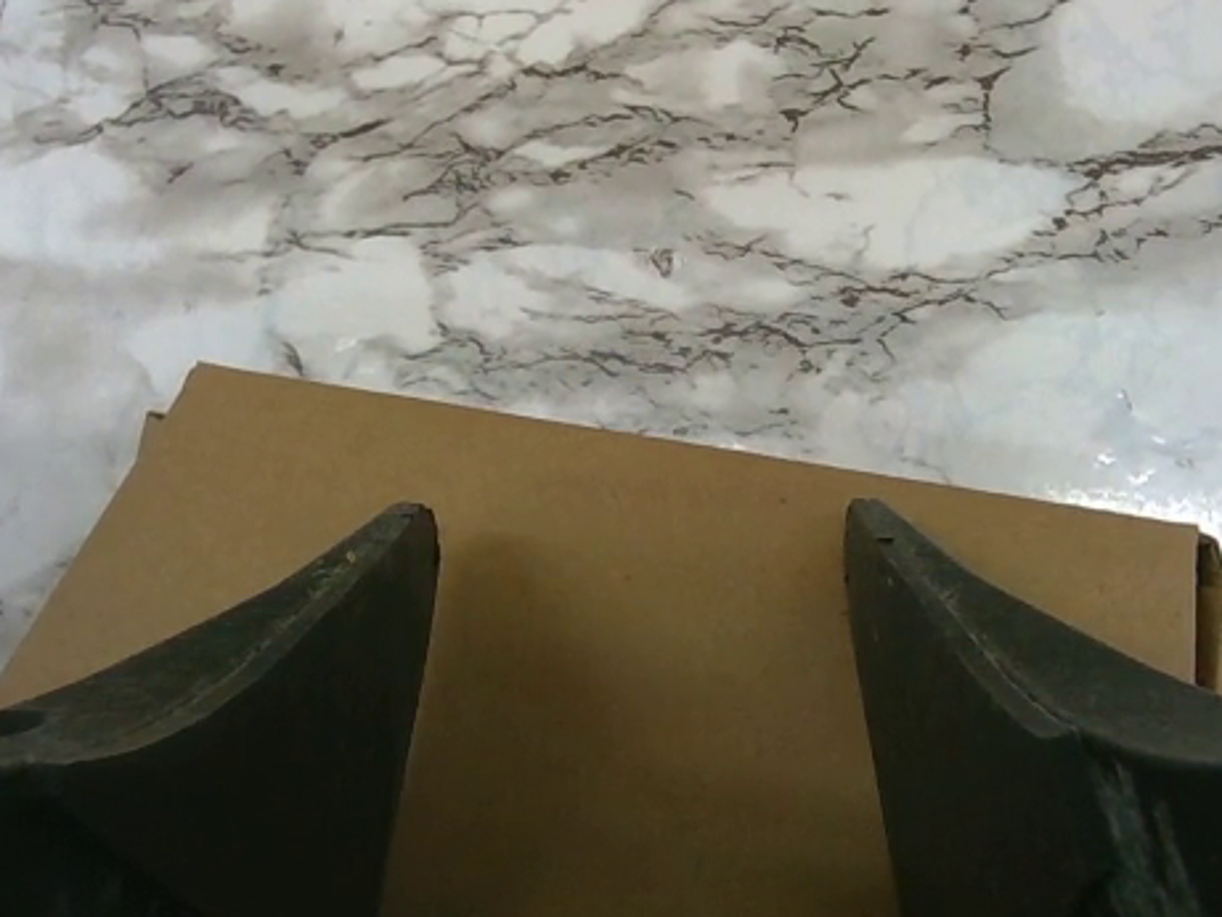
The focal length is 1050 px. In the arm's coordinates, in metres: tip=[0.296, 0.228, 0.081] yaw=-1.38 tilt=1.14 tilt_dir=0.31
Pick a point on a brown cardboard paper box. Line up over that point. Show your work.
Brown cardboard paper box: pixel (637, 836)
Spot straight below the gripper: (653, 537)
Offset right in the image ~ 0.000 m
Offset up in the image ~ -0.041 m
Image right, in the arm's axes = (cos(yaw), sin(yaw)) = (cos(-1.38), sin(-1.38)) = (0.190, -0.982)
Image up, in the arm's axes = (-sin(yaw), cos(yaw)) = (0.982, 0.190)
Move = offset right * image right + offset up * image up = 0.000 * (0.190, -0.982) + (-0.041) * (0.982, 0.190) = (-0.040, -0.008) m
Target = tip + move = (0.296, 0.228) + (-0.040, -0.008) = (0.256, 0.220) m
Length of the move = sqrt((-0.040)**2 + (-0.008)**2) = 0.041 m
Lined up before moving (within 0.02 m)? 0.041 >= 0.02, so no
